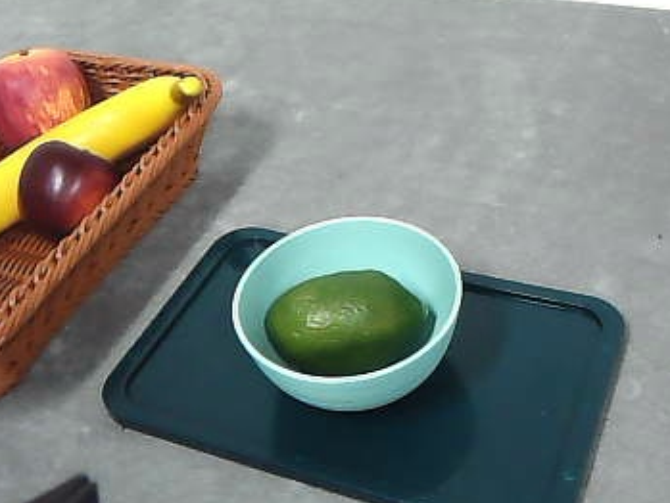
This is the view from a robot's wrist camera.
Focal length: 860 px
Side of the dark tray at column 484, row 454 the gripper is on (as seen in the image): left
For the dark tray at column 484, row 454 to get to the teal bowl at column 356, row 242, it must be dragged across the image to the left.
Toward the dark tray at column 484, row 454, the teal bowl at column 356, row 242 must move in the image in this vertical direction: down.
